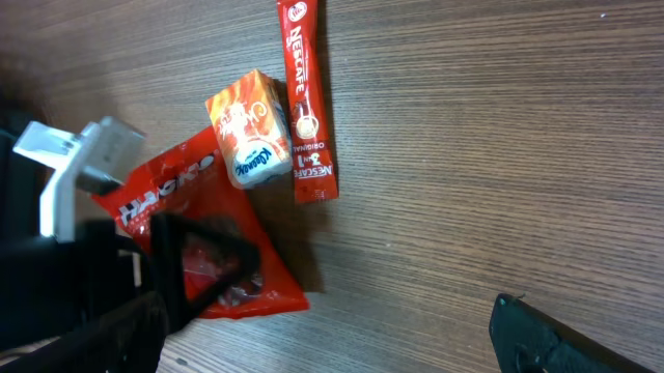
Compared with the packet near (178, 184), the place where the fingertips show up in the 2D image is lower.
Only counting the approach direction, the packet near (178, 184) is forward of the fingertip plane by 0.17 m.
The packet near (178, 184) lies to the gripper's left.
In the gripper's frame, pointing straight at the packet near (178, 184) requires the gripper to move down.
